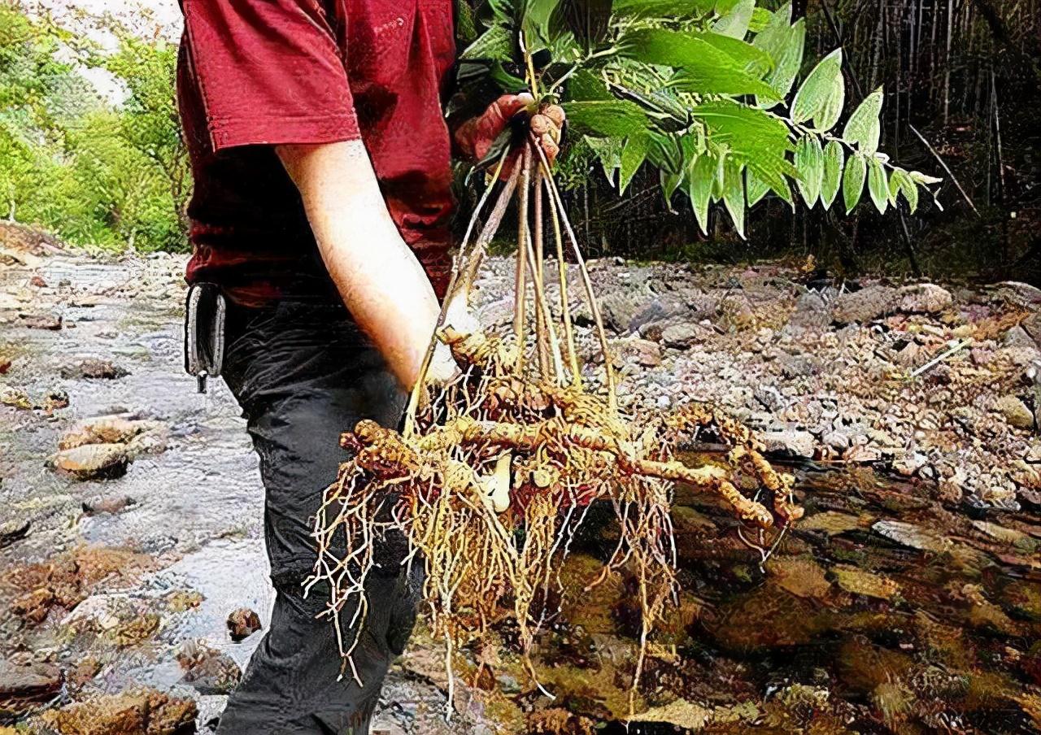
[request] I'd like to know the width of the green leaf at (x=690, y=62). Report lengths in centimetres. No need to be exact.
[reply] about 5 centimetres
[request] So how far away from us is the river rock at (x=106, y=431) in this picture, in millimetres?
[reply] about 3711 millimetres
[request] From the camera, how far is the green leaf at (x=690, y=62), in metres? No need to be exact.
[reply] about 1.39 metres
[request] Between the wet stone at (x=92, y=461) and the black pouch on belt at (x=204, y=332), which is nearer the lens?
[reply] the black pouch on belt
